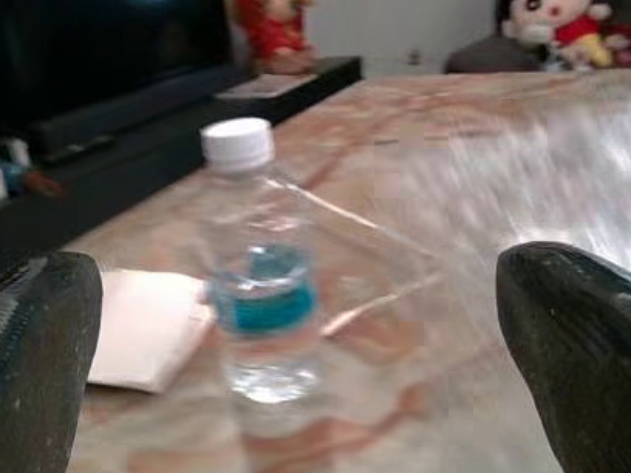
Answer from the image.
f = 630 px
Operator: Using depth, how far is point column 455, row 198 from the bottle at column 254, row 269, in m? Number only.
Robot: 0.277
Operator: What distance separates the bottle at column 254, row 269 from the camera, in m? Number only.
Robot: 0.282
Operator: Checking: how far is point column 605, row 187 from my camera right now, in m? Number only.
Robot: 0.508
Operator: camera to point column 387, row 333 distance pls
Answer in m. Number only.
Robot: 0.342
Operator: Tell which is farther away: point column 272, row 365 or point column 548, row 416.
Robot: point column 272, row 365
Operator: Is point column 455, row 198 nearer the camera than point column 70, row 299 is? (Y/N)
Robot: N.
